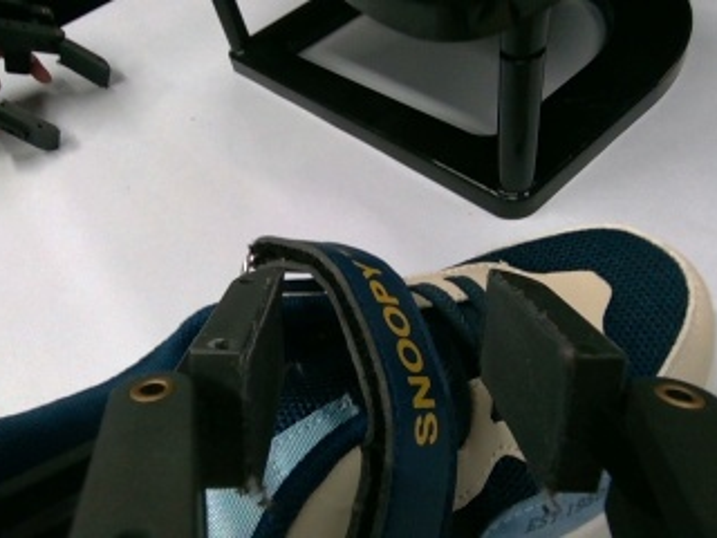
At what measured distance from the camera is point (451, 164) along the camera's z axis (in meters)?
0.240

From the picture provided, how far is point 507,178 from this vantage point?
217mm

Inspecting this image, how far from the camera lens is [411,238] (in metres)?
0.233

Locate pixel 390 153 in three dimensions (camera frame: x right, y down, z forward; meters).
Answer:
(0.018, -0.063, 0.268)

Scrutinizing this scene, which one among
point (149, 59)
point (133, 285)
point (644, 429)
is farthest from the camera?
point (149, 59)

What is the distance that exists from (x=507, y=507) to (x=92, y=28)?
57.5 cm

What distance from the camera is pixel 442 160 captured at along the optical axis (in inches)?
9.61

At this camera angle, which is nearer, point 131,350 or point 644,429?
point 644,429

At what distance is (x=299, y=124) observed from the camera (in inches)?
12.13

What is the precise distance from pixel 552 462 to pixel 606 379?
0.049 ft

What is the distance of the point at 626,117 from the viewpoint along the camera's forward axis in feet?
0.786

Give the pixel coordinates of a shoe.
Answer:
(411, 357)

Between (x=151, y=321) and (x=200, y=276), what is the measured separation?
0.033 metres

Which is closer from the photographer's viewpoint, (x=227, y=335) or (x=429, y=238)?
(x=227, y=335)

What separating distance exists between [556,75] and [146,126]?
275mm

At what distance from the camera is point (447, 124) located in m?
0.259

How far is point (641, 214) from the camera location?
215 millimetres

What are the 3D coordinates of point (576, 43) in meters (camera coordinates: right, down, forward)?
(0.129, -0.133, 0.293)
